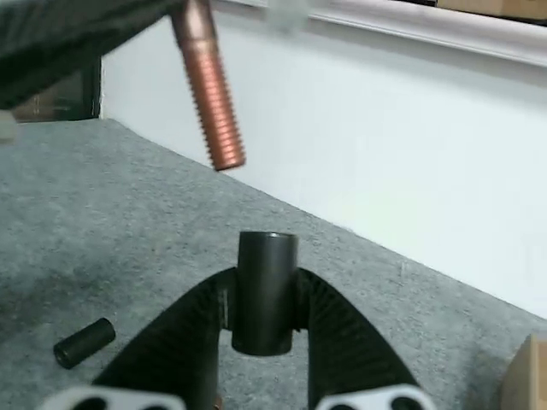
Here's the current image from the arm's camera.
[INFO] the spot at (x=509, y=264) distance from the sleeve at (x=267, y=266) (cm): 39.6
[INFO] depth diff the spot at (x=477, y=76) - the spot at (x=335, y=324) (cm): 28.7
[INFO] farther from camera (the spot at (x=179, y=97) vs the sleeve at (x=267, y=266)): spot at (x=179, y=97)
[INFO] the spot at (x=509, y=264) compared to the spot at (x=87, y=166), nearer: spot at (x=509, y=264)
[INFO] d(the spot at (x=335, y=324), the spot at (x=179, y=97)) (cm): 56.2
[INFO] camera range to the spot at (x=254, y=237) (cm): 10.6
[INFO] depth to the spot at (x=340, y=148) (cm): 47.9
